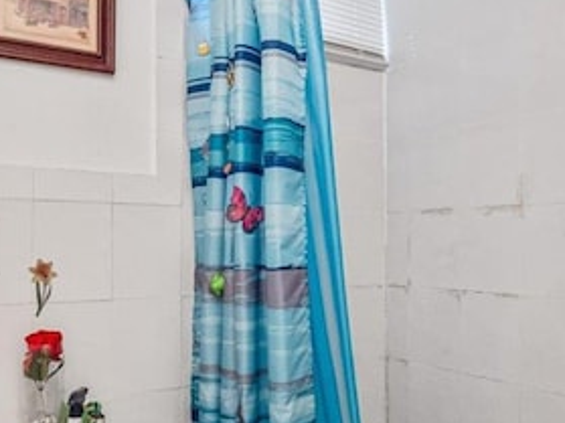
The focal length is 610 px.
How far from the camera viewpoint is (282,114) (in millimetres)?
1334

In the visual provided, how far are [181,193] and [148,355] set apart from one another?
44 centimetres

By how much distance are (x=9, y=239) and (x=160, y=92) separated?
0.56 m

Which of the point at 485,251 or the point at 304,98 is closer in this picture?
the point at 304,98

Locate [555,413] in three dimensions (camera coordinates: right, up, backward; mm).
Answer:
(681, -512, -1541)

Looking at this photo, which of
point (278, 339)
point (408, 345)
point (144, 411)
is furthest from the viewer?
point (408, 345)

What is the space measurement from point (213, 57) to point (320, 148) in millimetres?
413

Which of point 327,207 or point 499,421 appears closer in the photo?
point 327,207

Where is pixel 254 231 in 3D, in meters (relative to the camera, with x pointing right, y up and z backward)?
(-0.07, -0.05, -1.40)

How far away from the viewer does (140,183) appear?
5.16 feet

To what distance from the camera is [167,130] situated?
1638 millimetres

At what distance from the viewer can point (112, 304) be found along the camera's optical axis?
1503 millimetres

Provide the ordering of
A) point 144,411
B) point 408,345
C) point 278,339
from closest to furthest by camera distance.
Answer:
point 278,339 < point 144,411 < point 408,345

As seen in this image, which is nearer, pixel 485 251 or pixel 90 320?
pixel 90 320

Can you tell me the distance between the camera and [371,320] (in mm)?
2004

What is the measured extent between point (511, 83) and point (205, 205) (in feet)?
2.90

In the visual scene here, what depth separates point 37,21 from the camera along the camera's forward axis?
58.0 inches

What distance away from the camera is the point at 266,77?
1345 mm

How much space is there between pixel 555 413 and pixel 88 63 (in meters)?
1.46

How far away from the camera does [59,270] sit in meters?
1.43

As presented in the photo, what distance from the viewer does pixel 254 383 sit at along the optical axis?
4.49 feet

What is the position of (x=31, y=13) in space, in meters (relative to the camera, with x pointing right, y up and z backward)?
(-0.60, 0.47, -1.46)

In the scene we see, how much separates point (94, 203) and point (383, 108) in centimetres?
106
